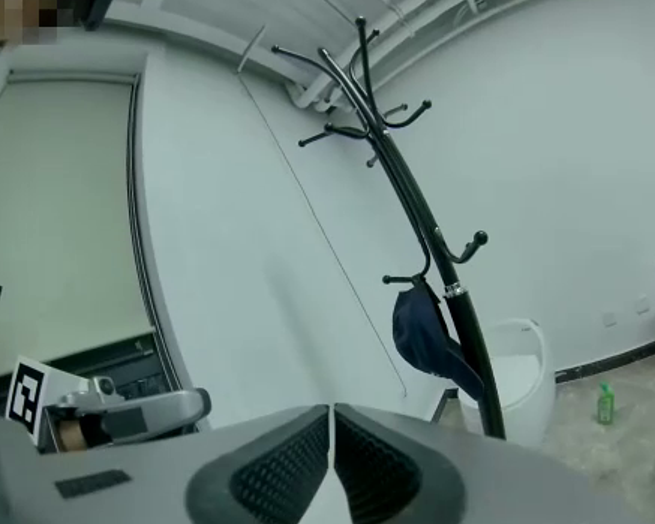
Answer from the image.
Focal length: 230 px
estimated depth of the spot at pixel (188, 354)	0.525 metres
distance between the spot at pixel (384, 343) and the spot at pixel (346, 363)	0.352 metres
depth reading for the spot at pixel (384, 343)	1.186 metres
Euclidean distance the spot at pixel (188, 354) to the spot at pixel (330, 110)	2.244 metres
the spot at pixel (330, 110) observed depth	1.966 metres
